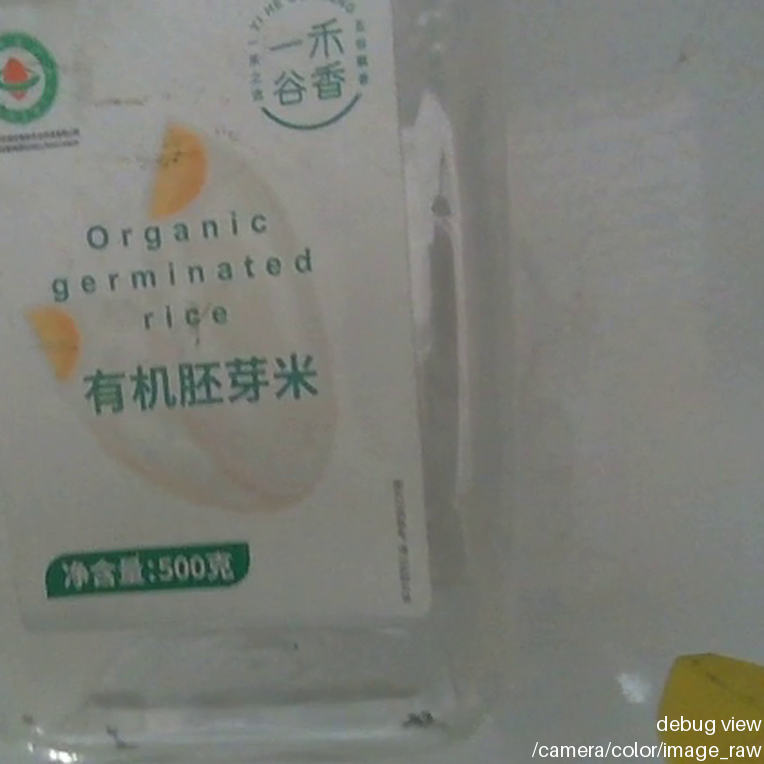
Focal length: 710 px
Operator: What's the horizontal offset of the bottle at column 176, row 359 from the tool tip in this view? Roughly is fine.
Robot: 0.02 m to the left, approximately.
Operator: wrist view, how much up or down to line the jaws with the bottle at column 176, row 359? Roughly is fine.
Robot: That's 0.04 m up, gripper frame.
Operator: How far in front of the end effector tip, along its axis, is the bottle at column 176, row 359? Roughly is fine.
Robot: 0.02 m forward.
